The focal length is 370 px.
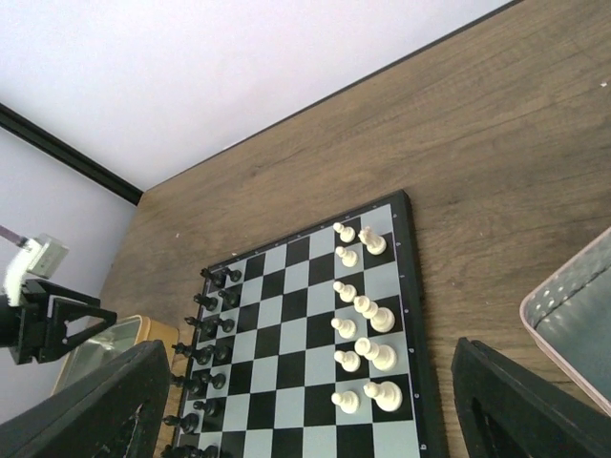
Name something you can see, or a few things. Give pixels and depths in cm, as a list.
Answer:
- pink tray (573,305): 24.2 cm

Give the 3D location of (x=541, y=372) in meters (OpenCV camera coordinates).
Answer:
(0.154, 0.093, 0.237)

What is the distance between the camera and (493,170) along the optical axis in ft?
1.084

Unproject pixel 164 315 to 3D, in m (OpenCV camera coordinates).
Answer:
(-0.203, 0.126, 0.541)

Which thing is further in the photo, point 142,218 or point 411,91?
point 142,218

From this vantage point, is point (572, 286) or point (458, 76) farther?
point (458, 76)

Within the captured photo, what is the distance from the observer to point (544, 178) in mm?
298

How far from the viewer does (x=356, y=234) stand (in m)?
0.372

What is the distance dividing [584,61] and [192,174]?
620mm

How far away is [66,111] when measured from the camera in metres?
0.695

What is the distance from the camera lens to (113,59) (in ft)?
1.922

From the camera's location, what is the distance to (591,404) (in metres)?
0.216

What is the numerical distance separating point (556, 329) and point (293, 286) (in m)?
0.229

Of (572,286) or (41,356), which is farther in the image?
(41,356)

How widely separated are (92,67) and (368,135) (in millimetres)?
474

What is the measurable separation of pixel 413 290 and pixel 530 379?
0.240 metres

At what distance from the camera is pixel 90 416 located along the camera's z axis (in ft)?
0.207

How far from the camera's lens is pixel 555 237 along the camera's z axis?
0.892 ft
